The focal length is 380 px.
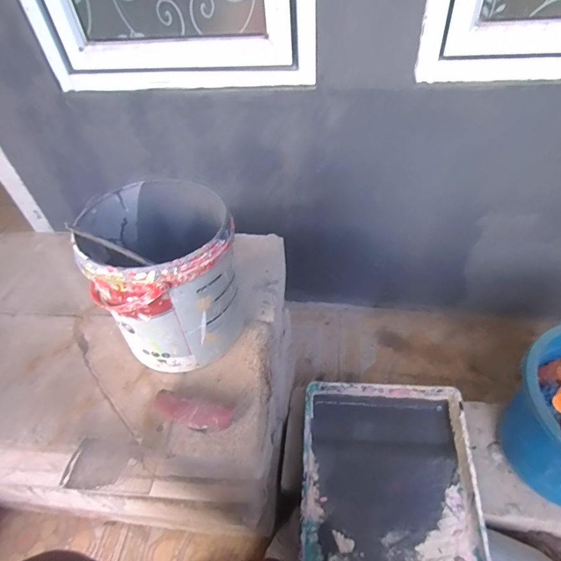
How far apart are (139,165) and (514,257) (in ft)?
2.899

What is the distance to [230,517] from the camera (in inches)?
24.50

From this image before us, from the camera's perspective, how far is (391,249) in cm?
91.7

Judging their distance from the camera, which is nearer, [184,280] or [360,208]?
[184,280]

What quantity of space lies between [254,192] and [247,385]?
479 mm

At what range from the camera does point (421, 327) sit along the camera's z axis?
1032 mm

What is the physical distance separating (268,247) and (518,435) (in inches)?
20.60

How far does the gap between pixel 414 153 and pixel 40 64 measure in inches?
29.06

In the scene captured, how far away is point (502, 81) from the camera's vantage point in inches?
25.03

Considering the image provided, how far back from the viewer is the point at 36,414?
0.492m

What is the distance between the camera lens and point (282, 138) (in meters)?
0.756

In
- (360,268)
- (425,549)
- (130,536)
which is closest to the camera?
(425,549)

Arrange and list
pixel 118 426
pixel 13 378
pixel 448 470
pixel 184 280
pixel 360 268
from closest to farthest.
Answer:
pixel 184 280 → pixel 118 426 → pixel 13 378 → pixel 448 470 → pixel 360 268

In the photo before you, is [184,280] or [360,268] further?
[360,268]

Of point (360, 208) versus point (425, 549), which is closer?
point (425, 549)

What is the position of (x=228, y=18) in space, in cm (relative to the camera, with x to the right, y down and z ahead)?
(-8.6, -43.6, 63.7)

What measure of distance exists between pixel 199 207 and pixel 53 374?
1.014 ft

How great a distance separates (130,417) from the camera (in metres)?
0.485

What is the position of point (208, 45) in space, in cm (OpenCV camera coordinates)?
(-12.7, -41.3, 67.3)

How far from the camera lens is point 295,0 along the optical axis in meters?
0.598

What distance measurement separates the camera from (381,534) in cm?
62.2

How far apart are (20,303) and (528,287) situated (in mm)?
1077

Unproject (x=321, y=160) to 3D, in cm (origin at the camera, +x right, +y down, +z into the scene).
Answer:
(8.3, -24.3, 77.5)
